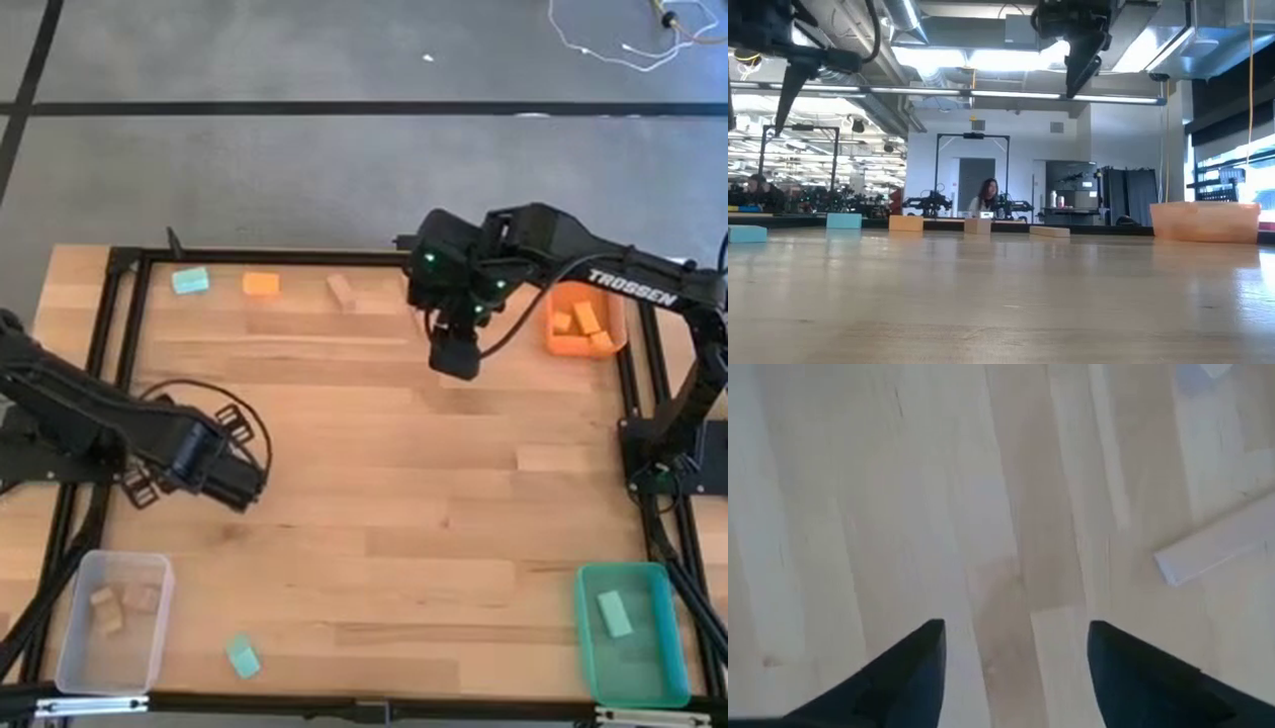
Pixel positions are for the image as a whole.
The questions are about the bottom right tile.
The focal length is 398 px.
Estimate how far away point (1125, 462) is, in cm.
31.8
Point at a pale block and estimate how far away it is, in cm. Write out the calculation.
Pixel: (1237, 533)
Edge pixels: (1230, 517), (1246, 550)
Span in the image = sqrt((1246 - 1230)^2 + (550 - 517)^2) = 37 px
True span ≈ 2.9 cm
Distance from the camera = focal length * true span / span in the image = 398 * 2.9 / 37 = 31.2 cm
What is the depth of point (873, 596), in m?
0.337
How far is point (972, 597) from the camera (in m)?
0.332
